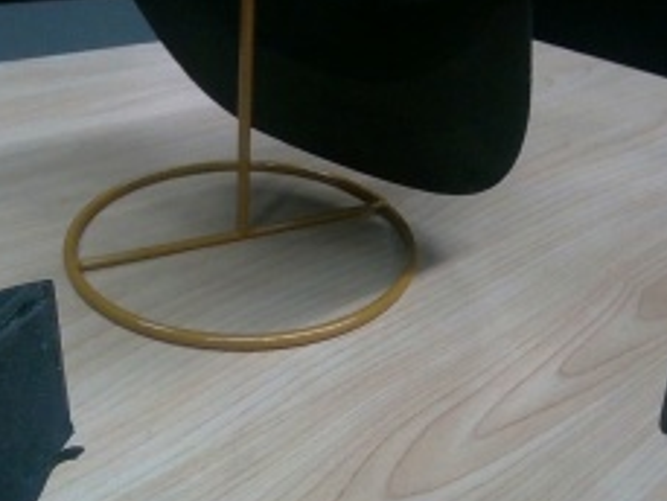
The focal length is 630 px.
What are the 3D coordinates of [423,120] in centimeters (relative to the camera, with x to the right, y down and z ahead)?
(3.3, -4.8, 24.1)

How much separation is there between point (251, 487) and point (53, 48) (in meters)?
1.814

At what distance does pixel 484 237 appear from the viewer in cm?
31.8

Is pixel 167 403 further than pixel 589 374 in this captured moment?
No

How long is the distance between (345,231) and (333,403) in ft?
0.380

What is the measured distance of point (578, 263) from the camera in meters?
0.303

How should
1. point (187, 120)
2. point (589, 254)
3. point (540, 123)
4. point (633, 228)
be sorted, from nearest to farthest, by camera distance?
point (589, 254) < point (633, 228) < point (187, 120) < point (540, 123)

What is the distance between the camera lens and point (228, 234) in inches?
11.70

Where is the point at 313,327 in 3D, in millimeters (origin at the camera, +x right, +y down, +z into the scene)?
(-8, 30, 241)

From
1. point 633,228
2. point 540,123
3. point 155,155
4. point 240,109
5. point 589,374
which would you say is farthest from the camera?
point 540,123

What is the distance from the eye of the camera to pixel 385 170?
28.3 centimetres

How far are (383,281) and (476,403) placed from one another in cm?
7.6

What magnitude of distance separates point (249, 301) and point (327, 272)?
41 mm

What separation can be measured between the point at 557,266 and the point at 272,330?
0.467 feet

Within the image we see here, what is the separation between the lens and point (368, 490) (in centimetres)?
18.4

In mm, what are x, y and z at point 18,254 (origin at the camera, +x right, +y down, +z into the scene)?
(-140, 2, 274)

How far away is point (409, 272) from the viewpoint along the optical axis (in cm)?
28.0

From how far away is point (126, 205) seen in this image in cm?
31.9

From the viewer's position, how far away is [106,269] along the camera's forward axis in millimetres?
269

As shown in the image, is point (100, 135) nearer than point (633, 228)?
No

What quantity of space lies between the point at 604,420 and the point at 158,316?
16.7 centimetres

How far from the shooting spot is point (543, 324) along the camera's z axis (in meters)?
0.260

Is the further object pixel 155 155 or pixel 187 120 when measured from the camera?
pixel 187 120
